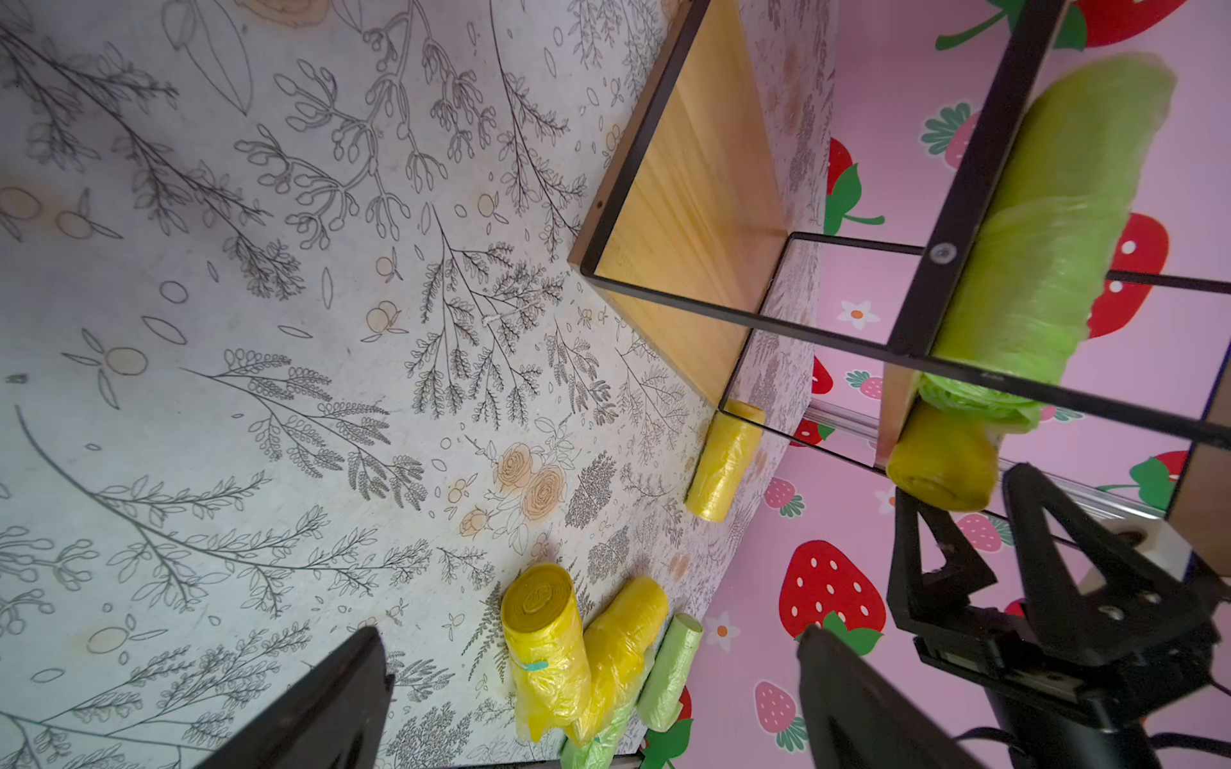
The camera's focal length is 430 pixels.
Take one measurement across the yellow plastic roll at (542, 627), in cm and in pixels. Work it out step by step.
Real size ~ 11.9 cm
Edges: (534, 566), (557, 727)
Size in pixels = sqrt((557 - 534)**2 + (727 - 566)**2) = 163 px
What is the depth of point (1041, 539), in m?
0.191
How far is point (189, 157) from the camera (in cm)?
12.2
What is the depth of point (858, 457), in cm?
85.8
